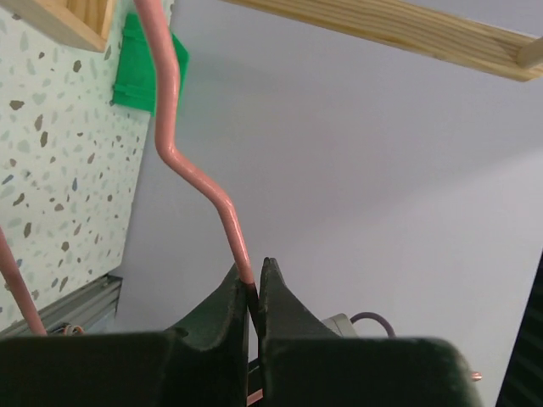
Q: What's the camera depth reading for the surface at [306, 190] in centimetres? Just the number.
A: 74.8
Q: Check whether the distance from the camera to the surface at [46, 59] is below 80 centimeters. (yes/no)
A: Yes.
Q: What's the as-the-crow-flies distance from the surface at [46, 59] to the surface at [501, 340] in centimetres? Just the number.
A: 101.6
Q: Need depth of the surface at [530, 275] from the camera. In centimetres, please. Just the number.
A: 75.7
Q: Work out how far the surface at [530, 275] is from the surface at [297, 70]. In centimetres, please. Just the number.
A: 71.2
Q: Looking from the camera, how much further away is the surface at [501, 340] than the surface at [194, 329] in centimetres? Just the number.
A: 69.6
